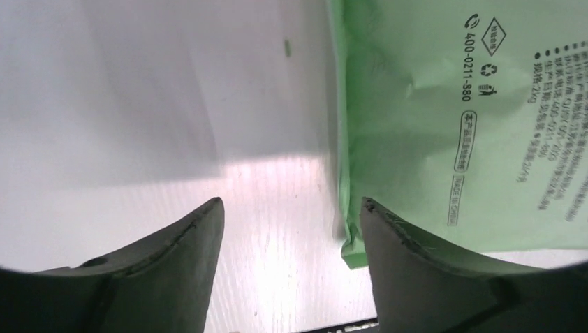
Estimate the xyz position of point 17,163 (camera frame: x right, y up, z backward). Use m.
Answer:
(-0.134, 0.002, -0.144)

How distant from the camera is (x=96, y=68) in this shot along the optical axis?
0.132m

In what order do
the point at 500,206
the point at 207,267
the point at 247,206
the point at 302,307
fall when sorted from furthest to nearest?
the point at 302,307
the point at 247,206
the point at 500,206
the point at 207,267

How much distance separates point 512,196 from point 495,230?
2.1 cm

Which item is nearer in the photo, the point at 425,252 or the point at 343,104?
the point at 425,252

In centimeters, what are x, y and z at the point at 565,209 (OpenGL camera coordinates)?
(13.5, -2.1, -14.7)

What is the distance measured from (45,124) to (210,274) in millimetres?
105

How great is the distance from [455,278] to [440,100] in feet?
0.303

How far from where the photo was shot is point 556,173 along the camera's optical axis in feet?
0.452

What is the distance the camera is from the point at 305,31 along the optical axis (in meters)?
0.141

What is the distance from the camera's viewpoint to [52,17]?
0.122m

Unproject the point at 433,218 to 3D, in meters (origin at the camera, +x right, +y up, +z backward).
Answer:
(0.072, -0.027, -0.154)

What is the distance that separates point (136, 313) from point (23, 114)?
124 millimetres

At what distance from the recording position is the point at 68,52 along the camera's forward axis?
0.128m

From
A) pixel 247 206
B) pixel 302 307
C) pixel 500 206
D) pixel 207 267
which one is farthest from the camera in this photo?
pixel 302 307

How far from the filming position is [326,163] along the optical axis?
0.174 metres

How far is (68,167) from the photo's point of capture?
0.490 feet

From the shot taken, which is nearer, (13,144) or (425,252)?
(425,252)

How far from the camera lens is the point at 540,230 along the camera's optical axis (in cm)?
15.5

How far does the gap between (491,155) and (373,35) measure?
0.250 ft

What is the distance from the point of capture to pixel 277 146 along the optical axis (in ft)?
0.540

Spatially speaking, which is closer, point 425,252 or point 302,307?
point 425,252

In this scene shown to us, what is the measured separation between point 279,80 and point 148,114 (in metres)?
0.066
